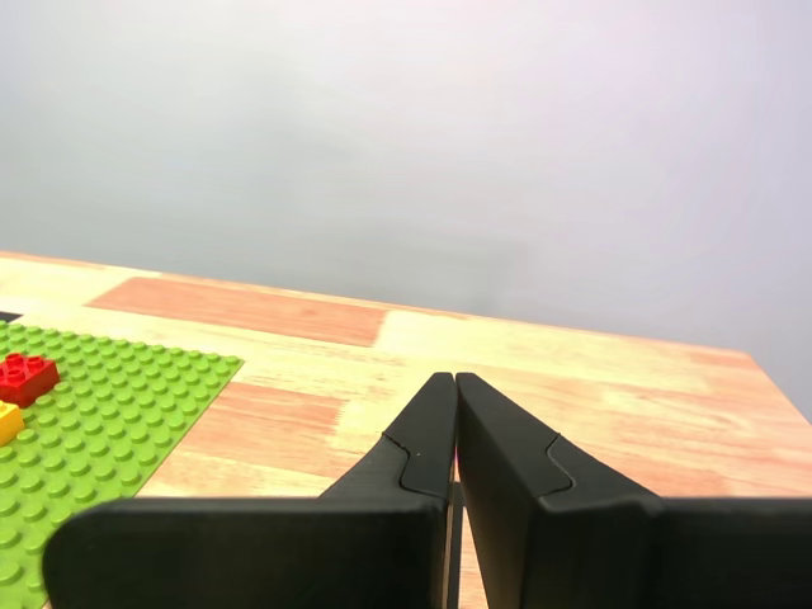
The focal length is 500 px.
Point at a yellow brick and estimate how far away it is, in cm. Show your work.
Location: (6, 423)
Opposite edges: (12, 404), (12, 439)
Apparent span = 439 − 404 = 35 px
Real span ≈ 2.2 cm
Depth = focal length × real span / apparent span = 500 × 2.2 / 35 = 31.4 cm
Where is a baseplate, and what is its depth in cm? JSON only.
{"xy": [116, 406], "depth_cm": 34.9}
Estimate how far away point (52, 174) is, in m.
1.063
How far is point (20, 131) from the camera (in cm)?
102.9
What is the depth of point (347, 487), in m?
0.060
